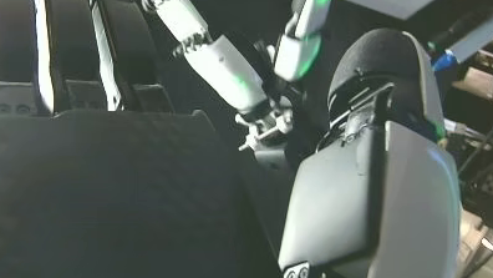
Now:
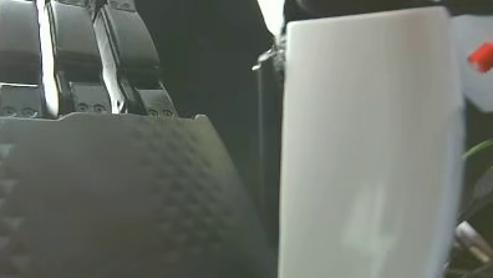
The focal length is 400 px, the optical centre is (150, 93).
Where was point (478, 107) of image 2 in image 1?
[397, 18]
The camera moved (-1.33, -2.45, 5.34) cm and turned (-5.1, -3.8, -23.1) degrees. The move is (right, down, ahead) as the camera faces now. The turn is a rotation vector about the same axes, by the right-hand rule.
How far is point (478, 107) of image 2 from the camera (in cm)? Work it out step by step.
In image 1: (397, 18)
Lens distortion: too large to triangulate
Estimated depth ≈ 69.2 cm
